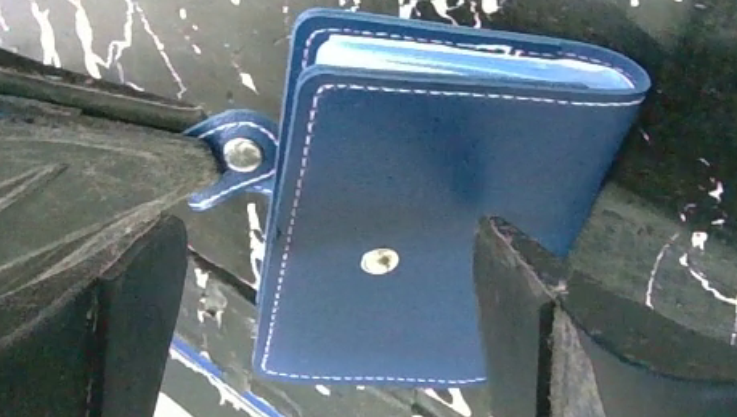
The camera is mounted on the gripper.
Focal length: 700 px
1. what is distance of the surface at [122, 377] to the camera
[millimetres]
roughly 106 mm
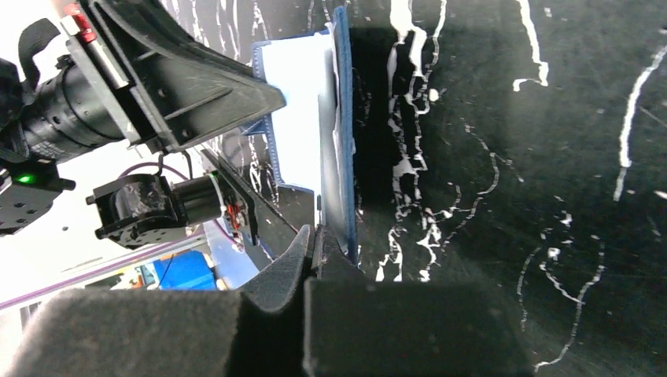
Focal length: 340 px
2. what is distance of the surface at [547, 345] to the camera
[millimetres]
roughly 128 mm
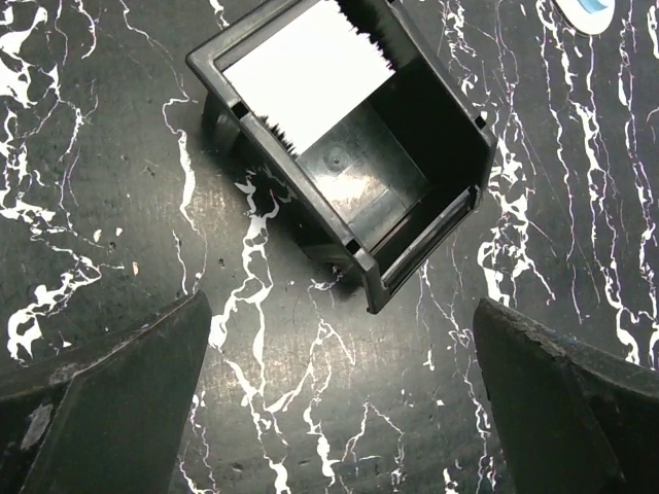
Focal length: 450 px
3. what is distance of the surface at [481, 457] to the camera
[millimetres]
roughly 352 mm
